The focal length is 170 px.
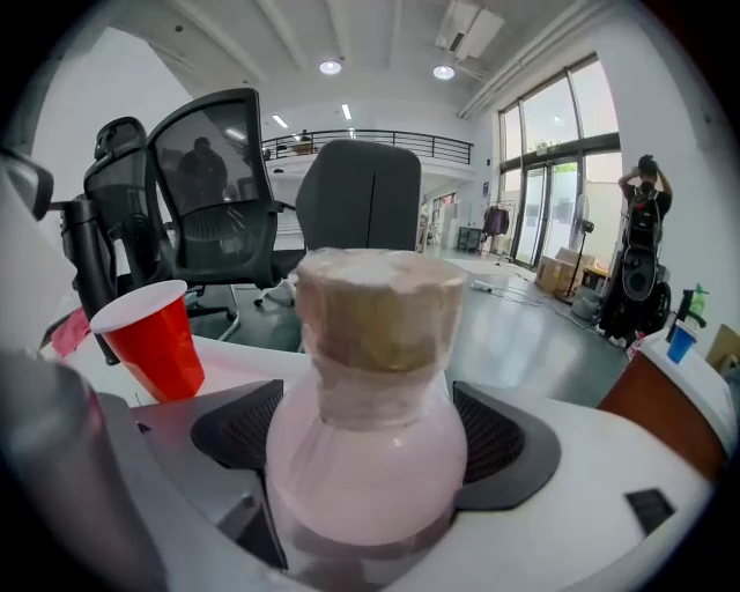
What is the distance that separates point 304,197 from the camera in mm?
472

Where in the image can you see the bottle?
[368, 383]

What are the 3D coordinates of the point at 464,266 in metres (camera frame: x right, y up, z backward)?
(1.591, 0.503, -2.673)

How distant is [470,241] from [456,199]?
1.474 meters

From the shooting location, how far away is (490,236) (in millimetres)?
3649

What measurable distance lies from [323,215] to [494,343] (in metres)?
1.097

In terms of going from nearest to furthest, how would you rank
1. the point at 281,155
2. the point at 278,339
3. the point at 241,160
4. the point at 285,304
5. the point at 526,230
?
the point at 241,160 < the point at 278,339 < the point at 285,304 < the point at 526,230 < the point at 281,155

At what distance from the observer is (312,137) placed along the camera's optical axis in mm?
3786

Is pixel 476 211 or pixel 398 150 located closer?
pixel 398 150

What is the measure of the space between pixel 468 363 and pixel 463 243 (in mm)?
4629

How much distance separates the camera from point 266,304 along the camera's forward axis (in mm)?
1217

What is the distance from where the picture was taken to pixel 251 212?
1.546ft

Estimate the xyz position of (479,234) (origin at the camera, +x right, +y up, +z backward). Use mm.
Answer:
(2898, 1640, -3990)

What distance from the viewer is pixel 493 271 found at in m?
2.545

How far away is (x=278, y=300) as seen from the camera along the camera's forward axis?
129.3 cm

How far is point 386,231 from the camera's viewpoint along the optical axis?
548 mm

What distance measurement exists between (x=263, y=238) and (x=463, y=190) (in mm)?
5797
